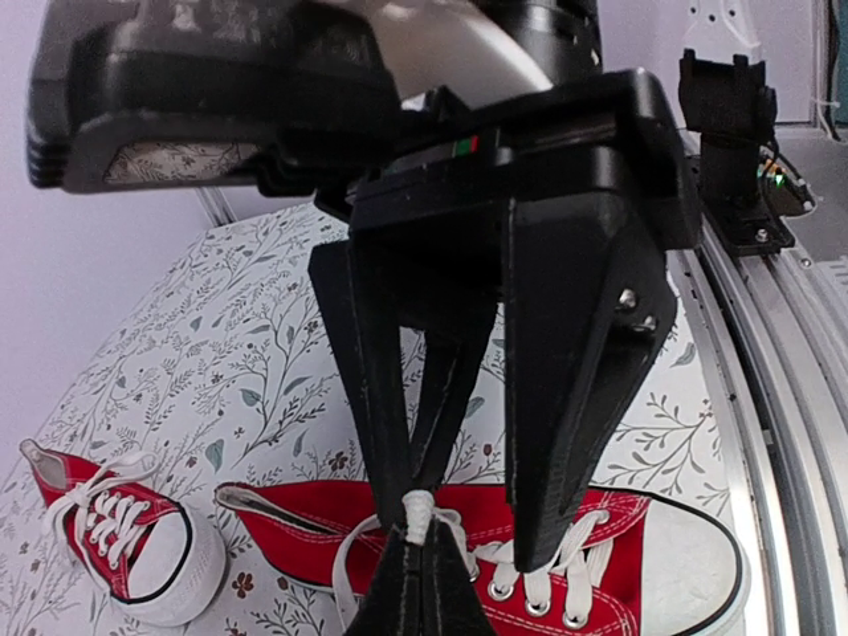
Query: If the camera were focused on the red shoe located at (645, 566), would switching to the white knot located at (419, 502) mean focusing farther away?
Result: No.
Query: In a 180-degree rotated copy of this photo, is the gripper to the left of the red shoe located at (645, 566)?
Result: No.
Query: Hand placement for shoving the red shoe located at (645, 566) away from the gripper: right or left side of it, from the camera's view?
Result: Left.
